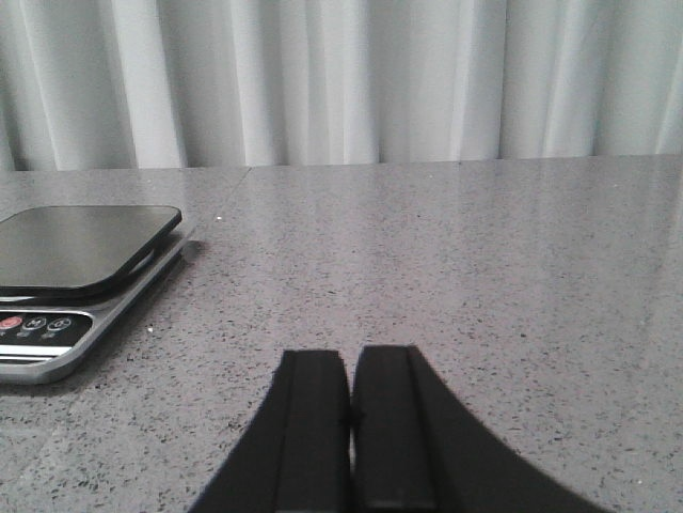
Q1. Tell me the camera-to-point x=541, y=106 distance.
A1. I'd estimate 27.0 inches.

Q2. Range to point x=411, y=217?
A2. Point x=411, y=217 sits about 19.8 inches away.

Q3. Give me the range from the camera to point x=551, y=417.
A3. Somewhere near 9.7 inches.

